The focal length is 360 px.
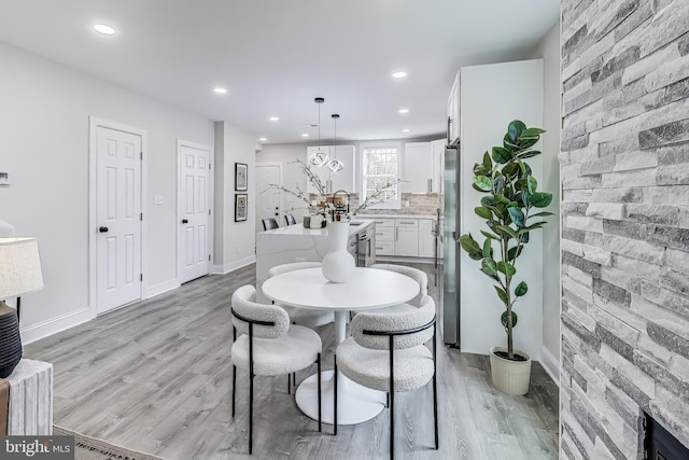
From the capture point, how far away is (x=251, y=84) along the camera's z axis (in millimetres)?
3957

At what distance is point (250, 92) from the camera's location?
13.9 ft

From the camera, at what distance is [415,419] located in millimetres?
2090

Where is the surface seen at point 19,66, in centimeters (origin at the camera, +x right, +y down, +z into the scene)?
(-280, -141, 307)

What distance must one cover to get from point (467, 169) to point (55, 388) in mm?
3370

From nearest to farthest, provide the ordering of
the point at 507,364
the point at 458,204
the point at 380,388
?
the point at 380,388 < the point at 507,364 < the point at 458,204

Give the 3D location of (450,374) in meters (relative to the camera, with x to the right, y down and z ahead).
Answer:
(0.79, 1.08, 2.65)

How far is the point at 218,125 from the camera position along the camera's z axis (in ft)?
19.4

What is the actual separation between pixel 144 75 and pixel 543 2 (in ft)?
12.0

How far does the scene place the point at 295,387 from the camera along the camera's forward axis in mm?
2436

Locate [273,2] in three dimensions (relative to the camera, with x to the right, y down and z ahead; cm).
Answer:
(-47, -150, 235)

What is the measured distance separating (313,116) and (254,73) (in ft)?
6.31

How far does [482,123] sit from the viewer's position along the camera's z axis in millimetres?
2822

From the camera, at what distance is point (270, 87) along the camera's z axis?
4.06 metres

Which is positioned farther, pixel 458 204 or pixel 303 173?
pixel 303 173

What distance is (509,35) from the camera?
2.77 meters

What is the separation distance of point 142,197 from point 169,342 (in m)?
2.12

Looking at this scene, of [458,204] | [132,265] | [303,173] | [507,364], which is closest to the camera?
[507,364]

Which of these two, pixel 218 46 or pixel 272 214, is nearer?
pixel 218 46

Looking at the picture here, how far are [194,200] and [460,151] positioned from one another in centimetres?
417

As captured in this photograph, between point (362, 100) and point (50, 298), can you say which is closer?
point (50, 298)

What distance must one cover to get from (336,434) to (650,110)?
195 cm

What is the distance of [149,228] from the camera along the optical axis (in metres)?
4.60
